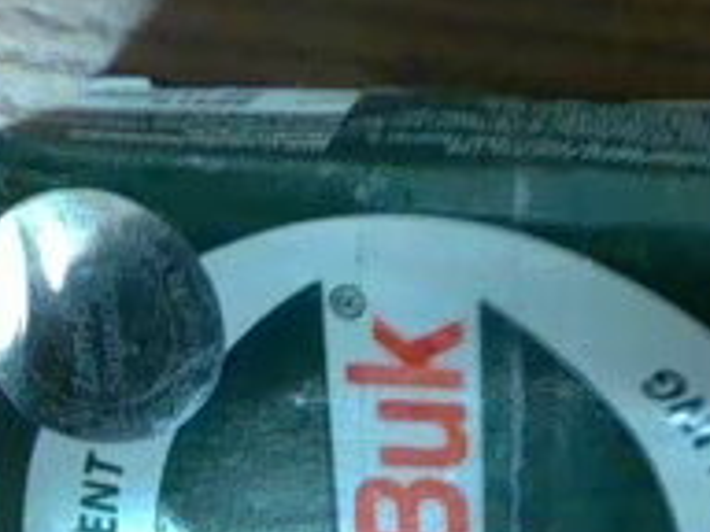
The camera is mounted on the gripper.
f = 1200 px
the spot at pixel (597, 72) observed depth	0.092 m
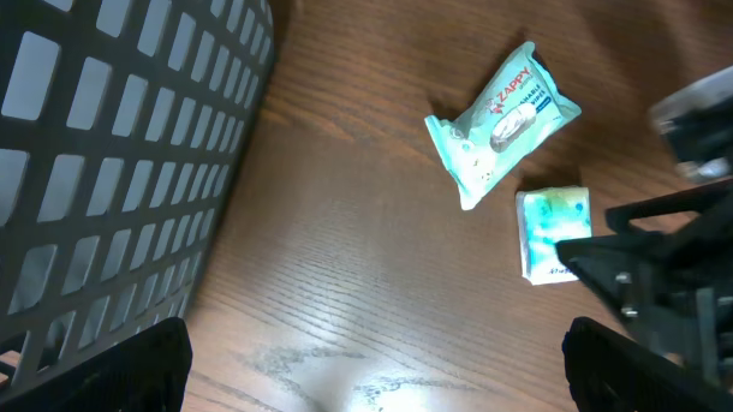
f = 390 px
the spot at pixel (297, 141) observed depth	0.351 m
